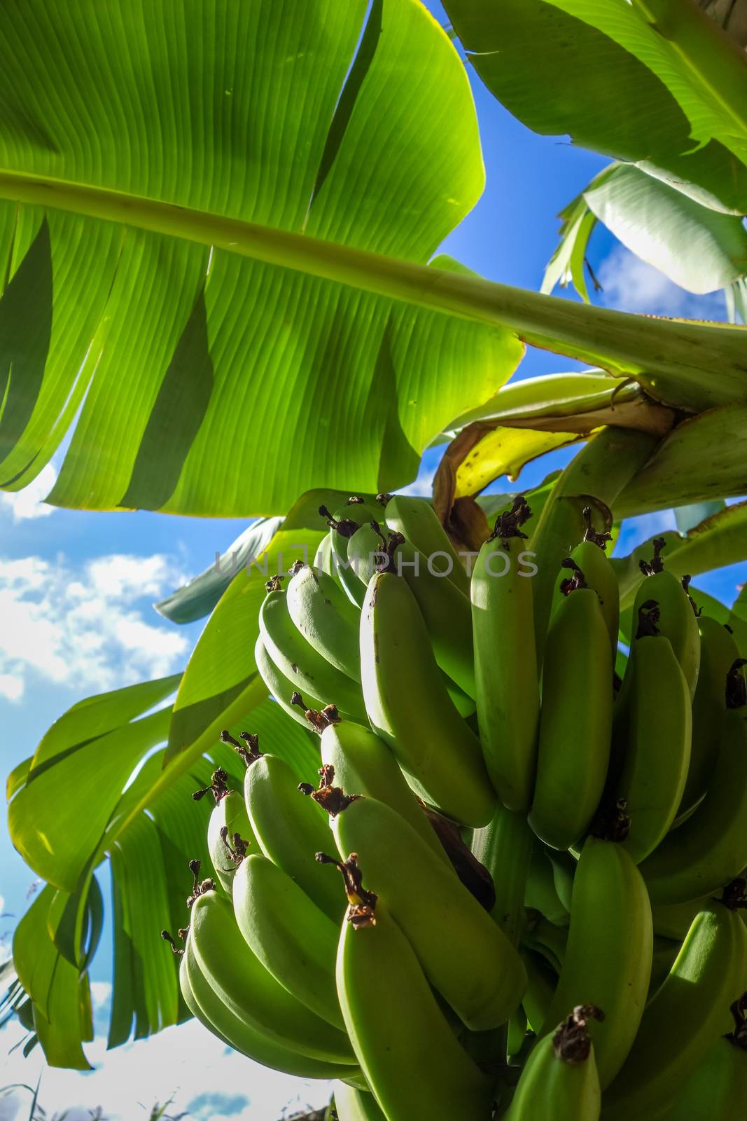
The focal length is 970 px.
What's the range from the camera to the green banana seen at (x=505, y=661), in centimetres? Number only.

47.9

